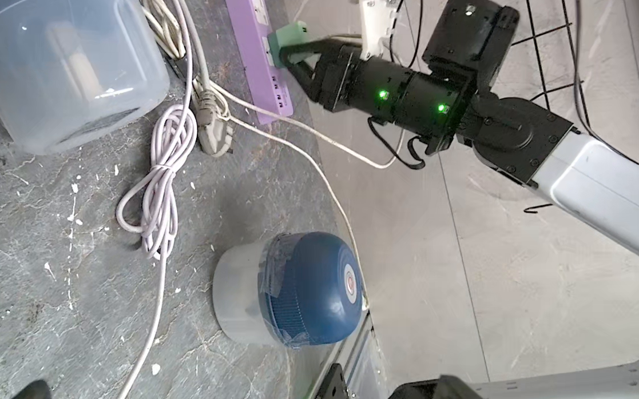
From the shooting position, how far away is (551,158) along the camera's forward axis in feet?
1.196

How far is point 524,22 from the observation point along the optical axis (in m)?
0.619

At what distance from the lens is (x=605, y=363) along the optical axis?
2.238 feet

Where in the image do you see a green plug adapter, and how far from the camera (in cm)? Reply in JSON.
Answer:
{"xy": [289, 35], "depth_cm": 45.3}

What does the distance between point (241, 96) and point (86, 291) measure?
0.286 metres

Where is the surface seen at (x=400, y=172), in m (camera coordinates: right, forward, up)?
(0.133, 0.710, 0.045)

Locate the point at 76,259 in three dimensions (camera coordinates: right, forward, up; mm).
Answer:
(-146, 209, -34)

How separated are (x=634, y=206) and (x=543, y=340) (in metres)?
0.416

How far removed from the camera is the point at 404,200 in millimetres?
718

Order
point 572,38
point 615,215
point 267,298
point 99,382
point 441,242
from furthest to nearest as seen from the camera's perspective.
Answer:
1. point 441,242
2. point 572,38
3. point 615,215
4. point 267,298
5. point 99,382

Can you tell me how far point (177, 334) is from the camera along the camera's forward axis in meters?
0.280

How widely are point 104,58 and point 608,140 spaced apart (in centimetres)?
67.6

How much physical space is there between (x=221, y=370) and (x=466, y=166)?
512 millimetres

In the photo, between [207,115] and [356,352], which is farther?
[356,352]

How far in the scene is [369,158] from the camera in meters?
0.720

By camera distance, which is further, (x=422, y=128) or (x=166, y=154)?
(x=422, y=128)

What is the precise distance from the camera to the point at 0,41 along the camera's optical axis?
0.134 m

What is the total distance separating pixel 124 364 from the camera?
0.756 feet
